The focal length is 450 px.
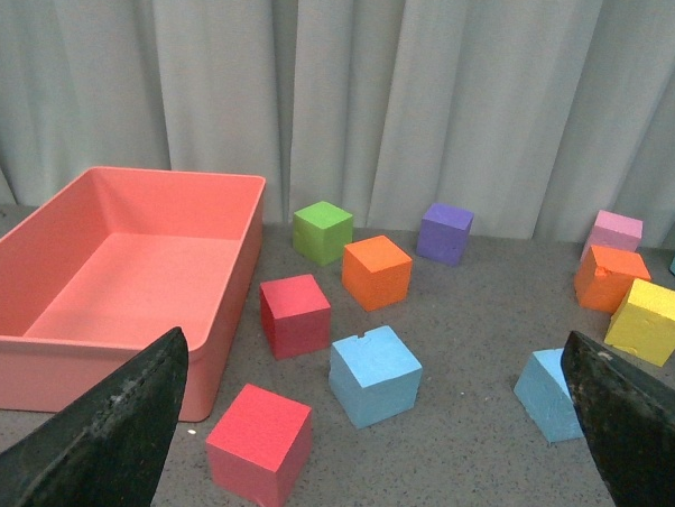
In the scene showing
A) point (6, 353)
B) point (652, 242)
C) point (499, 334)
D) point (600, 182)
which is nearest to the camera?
point (6, 353)

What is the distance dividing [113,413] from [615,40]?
27.85 inches

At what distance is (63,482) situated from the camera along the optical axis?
0.191 feet

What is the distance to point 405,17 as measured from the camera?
538 millimetres

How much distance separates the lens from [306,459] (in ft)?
1.21

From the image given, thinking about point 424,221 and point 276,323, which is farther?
point 424,221

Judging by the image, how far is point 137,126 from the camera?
64.1cm

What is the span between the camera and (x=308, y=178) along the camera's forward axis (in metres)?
0.66

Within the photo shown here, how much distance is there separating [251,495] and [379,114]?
0.50 metres

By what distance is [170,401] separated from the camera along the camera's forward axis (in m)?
0.09

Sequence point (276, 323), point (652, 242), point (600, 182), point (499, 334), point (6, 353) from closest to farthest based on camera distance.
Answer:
point (6, 353), point (276, 323), point (499, 334), point (600, 182), point (652, 242)

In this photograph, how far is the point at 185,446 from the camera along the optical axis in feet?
1.23

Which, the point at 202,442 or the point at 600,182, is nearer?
the point at 202,442

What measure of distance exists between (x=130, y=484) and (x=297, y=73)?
0.57 m

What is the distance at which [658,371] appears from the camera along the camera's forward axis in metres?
0.49

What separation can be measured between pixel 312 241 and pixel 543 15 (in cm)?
39.9

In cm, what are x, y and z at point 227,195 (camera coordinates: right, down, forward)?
(-15.4, -8.0, 62.2)

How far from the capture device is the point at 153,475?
0.08 meters

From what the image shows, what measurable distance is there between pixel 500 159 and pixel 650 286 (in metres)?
0.25

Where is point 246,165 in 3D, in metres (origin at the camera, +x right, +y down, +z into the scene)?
(-0.135, -0.130, 0.664)

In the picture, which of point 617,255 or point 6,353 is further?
point 617,255

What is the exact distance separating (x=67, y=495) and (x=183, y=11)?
618mm

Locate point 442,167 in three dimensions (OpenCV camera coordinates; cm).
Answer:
(15.4, -12.6, 66.5)
